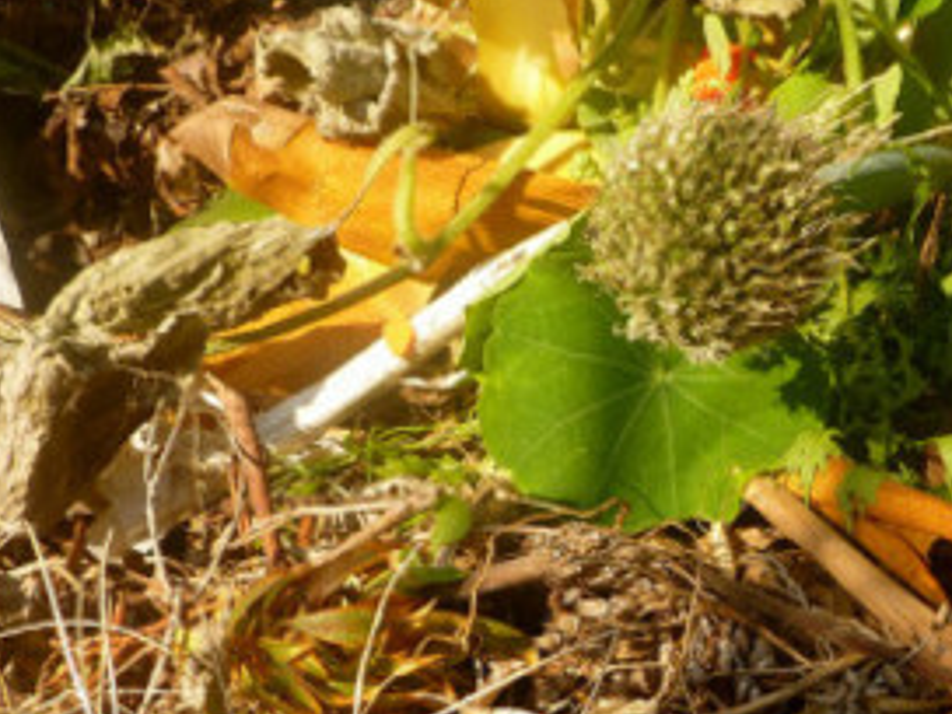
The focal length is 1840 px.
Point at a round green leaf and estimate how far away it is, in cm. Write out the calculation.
Position in the image: (624, 407)
Opposite edges: (484, 351), (771, 467)
Size in the image = sqrt((771 - 484)^2 + (467 - 351)^2) = 310 px
Real size: about 10.8 cm
Distance from the camera = focal length * real size / size in the image = 1840 * 10.8 / 310 = 64.1 cm
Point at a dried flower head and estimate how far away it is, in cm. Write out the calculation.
Position in the image: (715, 225)
Opposite edges: (631, 334), (803, 124)
Size in the image = sqrt((803 - 631)^2 + (334 - 124)^2) = 271 px
Real size: about 8.9 cm
Distance from the camera = focal length * real size / size in the image = 1840 * 8.9 / 271 = 60.4 cm
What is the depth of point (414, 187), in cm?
73.1
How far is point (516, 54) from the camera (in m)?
0.749
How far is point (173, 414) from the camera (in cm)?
68.8
